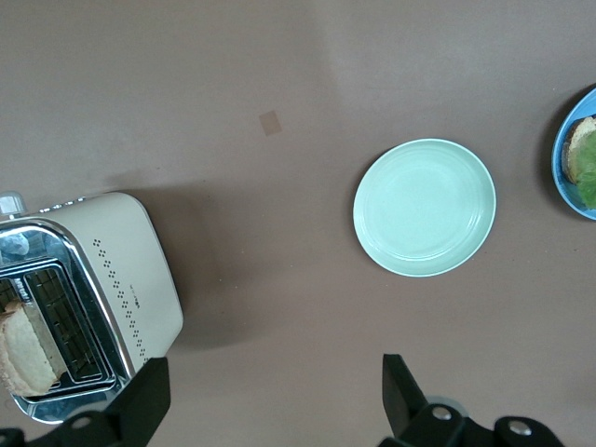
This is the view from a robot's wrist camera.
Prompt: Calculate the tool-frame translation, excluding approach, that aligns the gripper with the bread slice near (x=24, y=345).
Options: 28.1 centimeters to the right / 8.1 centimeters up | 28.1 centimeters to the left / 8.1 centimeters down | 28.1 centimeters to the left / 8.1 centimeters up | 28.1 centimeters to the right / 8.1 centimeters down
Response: 28.1 centimeters to the left / 8.1 centimeters down

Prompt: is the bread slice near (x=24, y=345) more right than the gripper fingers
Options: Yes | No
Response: No

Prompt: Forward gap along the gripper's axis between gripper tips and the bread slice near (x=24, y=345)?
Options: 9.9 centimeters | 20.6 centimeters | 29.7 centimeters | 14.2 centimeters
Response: 20.6 centimeters

